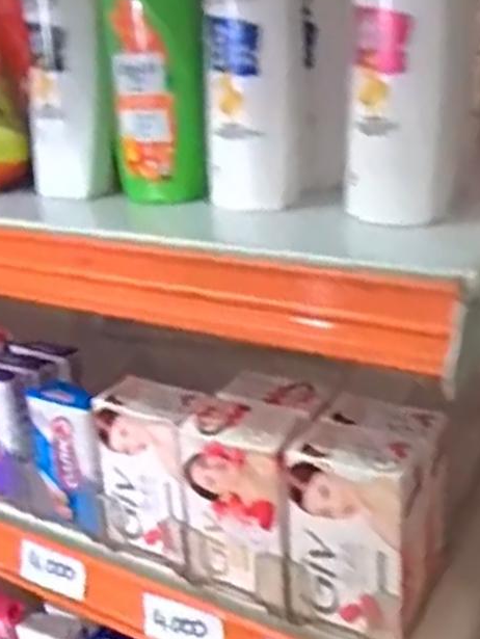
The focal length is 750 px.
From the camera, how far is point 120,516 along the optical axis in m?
0.446

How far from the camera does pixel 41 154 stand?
0.465 m

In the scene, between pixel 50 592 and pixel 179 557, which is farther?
pixel 50 592

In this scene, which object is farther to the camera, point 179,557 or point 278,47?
point 179,557

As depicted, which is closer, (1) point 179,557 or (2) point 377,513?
(2) point 377,513

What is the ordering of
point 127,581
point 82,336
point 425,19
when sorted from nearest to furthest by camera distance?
point 425,19, point 127,581, point 82,336

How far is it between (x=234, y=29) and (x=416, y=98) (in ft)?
0.342

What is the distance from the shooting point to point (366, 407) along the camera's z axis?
389 mm

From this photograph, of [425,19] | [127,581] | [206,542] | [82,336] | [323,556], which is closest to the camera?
[425,19]

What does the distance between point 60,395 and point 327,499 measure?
0.178 metres

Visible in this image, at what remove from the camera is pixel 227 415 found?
39.3cm

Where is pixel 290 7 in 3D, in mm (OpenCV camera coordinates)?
(27, -165, 386)

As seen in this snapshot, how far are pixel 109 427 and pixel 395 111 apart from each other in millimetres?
228

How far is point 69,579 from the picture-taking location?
0.476 meters

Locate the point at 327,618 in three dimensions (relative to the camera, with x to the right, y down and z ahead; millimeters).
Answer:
(44, 148, 379)

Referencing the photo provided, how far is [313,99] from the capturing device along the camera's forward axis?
42.8 centimetres

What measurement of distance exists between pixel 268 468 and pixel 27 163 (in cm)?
26.0

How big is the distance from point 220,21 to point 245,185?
3.40 inches

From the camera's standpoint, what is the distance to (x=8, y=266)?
401mm

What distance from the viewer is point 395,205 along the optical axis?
1.158 ft

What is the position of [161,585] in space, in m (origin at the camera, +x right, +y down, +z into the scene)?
(-0.045, 0.152, 0.439)

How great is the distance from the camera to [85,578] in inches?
18.28

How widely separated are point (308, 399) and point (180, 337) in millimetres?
427
